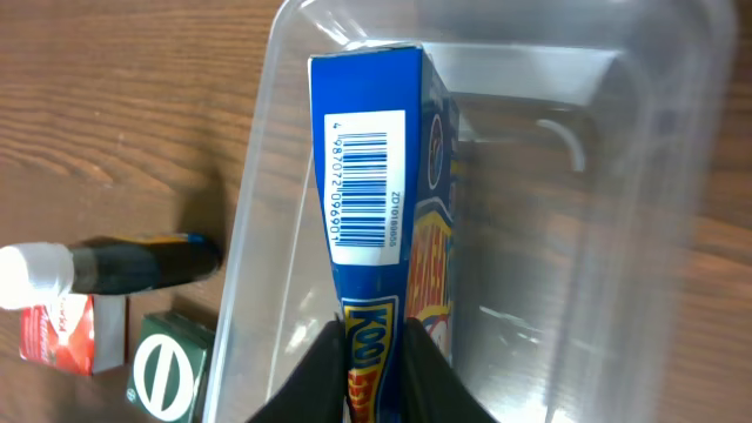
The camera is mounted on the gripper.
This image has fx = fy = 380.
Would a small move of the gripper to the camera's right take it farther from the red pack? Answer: yes
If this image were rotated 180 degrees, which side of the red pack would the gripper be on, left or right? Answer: left
